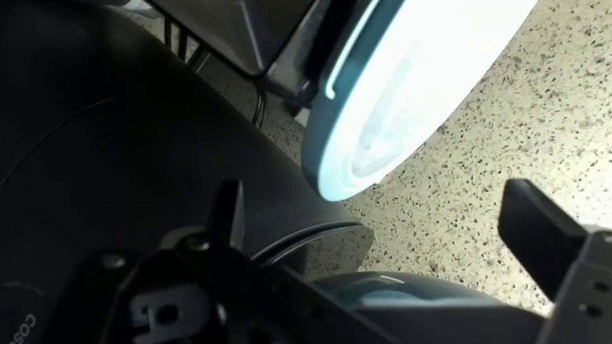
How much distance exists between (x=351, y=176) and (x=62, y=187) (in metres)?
0.152

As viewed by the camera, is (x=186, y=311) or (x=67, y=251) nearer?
(x=186, y=311)

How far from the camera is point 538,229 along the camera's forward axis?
141 mm

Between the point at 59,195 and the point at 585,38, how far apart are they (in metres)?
0.432

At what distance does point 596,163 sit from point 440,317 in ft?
1.282

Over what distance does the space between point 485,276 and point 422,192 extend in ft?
0.301

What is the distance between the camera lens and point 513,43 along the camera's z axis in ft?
1.450

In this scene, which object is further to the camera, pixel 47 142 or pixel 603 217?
pixel 603 217

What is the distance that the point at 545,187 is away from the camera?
42.8 cm

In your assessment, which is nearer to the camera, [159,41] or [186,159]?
[186,159]

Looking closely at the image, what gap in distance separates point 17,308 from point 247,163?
145 mm

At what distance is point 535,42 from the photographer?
43.5 centimetres

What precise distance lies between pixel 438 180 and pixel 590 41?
175 millimetres

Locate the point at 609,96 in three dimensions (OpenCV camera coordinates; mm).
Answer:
(257, -64, 415)

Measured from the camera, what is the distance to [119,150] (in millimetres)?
259

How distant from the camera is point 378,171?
0.905ft

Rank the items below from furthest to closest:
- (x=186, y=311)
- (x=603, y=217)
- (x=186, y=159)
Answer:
(x=603, y=217) → (x=186, y=159) → (x=186, y=311)

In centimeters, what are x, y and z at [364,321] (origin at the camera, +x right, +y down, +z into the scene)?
(1.0, 2.5, 8.2)

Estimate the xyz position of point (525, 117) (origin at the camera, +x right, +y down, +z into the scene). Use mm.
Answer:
(196, -49, 436)

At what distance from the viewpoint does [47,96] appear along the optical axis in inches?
10.62

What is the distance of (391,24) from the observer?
0.147 m

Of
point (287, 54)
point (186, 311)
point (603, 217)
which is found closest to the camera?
point (186, 311)

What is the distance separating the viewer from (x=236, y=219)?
0.134 metres
